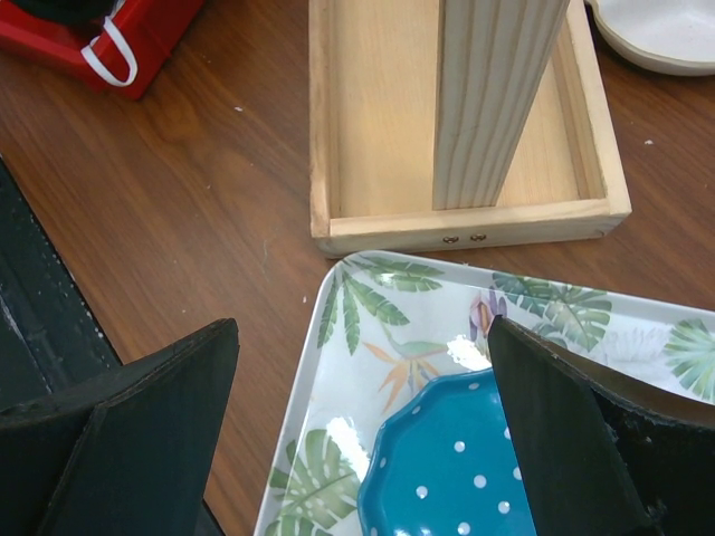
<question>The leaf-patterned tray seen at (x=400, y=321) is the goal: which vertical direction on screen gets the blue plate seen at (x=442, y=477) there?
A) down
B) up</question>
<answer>B)</answer>
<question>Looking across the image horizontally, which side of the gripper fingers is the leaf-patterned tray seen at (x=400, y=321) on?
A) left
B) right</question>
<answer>B)</answer>
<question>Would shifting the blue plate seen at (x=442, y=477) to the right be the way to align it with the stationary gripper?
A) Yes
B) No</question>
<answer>B)</answer>
